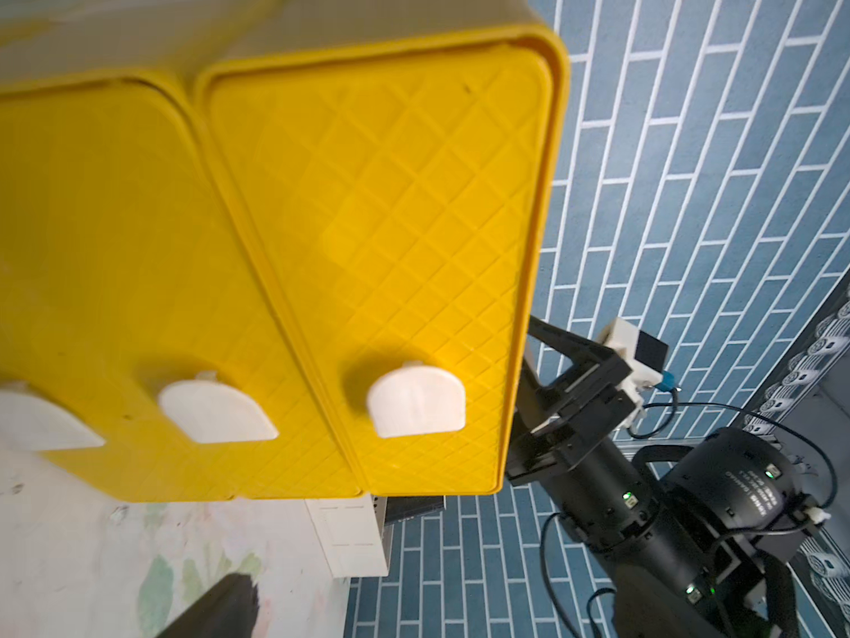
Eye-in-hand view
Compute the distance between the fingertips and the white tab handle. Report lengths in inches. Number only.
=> 2.0
